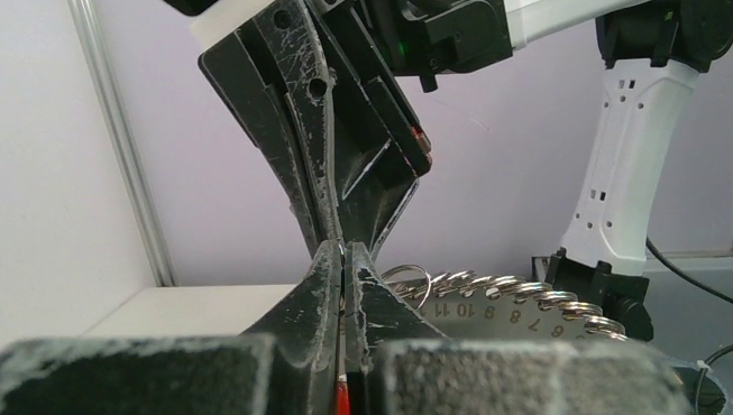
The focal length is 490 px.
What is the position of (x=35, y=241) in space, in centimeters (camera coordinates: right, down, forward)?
(-51.6, 5.3, 73.3)

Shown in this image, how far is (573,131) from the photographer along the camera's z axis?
73.8cm

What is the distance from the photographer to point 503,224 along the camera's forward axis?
0.812m

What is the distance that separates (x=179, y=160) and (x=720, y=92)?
0.877m

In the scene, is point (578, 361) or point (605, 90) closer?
point (578, 361)

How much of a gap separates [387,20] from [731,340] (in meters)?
0.551

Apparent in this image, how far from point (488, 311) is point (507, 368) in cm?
12.3

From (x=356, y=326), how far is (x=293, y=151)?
0.375 ft

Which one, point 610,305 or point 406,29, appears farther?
point 610,305

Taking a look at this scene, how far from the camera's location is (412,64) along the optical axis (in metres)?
0.305

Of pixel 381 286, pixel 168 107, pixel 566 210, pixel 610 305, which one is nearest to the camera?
pixel 381 286

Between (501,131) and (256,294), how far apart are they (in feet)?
1.643

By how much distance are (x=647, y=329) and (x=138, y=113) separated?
34.14 inches

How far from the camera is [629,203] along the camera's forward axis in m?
0.438

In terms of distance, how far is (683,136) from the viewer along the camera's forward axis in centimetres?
69.6

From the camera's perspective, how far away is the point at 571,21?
358 millimetres

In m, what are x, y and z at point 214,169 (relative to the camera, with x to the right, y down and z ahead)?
(-0.285, -0.071, 0.899)

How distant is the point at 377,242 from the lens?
19.0cm

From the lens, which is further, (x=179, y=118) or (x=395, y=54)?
(x=179, y=118)

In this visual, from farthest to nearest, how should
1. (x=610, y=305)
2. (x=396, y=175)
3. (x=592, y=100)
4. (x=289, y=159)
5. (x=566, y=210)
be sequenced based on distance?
(x=566, y=210) → (x=592, y=100) → (x=610, y=305) → (x=396, y=175) → (x=289, y=159)

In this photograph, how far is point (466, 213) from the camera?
0.820 metres

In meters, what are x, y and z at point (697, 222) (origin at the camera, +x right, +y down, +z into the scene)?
(0.493, 0.022, 0.732)

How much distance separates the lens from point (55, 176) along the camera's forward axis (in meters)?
0.771
